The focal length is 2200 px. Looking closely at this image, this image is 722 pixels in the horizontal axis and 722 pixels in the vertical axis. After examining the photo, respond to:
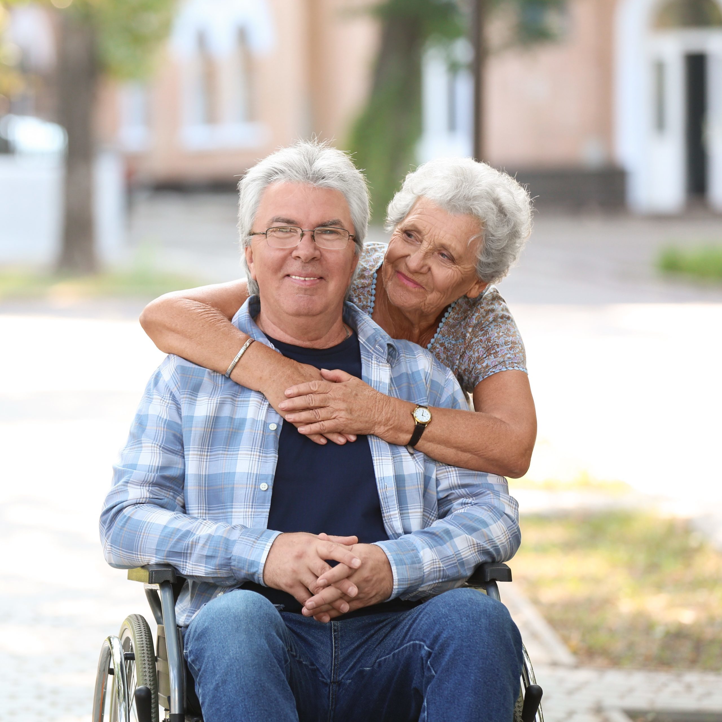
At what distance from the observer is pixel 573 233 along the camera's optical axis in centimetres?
3812

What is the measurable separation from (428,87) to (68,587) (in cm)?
4013

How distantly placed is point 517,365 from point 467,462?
402 millimetres

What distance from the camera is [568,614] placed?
878 cm

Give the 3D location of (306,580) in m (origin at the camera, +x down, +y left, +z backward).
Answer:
(0.47, 0.12, -4.73)

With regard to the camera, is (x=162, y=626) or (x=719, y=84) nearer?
(x=162, y=626)

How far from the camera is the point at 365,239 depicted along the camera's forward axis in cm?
546

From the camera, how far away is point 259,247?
17.3 ft

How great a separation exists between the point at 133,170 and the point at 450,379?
52562 mm

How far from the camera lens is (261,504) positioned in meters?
4.98

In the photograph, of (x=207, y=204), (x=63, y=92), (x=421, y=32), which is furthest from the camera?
(x=207, y=204)

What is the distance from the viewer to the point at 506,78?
47.3 meters

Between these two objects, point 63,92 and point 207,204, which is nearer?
point 63,92

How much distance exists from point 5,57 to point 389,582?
2505cm

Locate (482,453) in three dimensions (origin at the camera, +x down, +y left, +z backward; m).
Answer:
(0.22, -0.29, -5.23)

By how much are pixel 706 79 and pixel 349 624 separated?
41.3 meters

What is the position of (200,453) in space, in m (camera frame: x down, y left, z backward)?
(0.21, 0.37, -5.04)

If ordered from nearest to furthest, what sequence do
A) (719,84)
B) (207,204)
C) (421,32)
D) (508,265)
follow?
(508,265), (421,32), (719,84), (207,204)

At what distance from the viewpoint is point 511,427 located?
528 centimetres

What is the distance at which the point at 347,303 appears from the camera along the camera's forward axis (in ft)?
18.8

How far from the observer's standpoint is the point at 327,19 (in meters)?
53.8

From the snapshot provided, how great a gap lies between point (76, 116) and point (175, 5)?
172 inches
